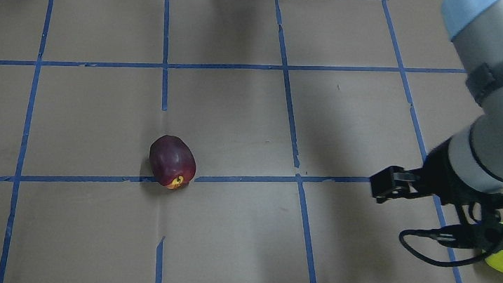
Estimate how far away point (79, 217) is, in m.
0.81
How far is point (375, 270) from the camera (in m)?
0.79
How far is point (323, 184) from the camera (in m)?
0.86
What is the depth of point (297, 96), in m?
0.95
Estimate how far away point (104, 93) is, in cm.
93.7
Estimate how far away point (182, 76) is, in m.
0.96
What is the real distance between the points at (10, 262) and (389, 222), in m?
0.63
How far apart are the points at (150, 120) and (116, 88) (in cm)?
9.9
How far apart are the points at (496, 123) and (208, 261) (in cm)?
49.6
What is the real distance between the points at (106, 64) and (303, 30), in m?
0.42
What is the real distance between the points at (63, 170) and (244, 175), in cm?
31.8
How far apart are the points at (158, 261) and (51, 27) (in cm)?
52.2
